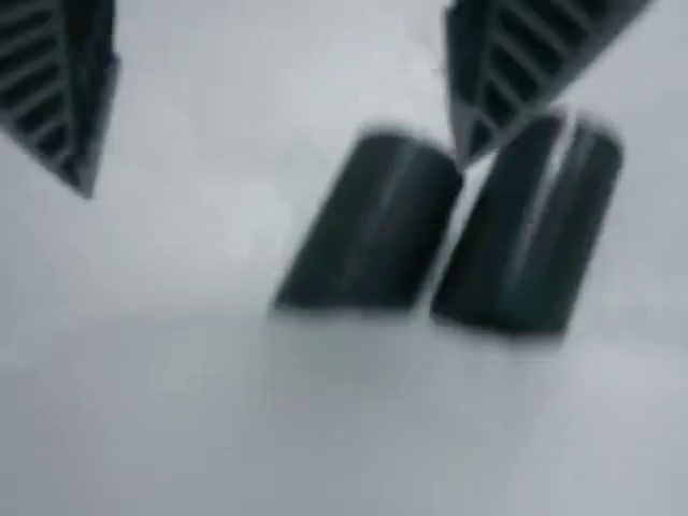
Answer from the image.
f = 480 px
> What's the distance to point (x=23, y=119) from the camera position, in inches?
about 3 inches
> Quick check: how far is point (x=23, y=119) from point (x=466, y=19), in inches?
about 3 inches
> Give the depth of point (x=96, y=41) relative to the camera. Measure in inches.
about 3 inches
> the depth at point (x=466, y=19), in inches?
about 3 inches
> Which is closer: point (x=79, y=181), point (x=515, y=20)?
point (x=515, y=20)
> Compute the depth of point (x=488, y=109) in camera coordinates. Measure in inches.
about 3 inches
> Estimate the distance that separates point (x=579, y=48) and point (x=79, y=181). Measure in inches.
about 4 inches
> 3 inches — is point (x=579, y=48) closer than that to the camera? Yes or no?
yes
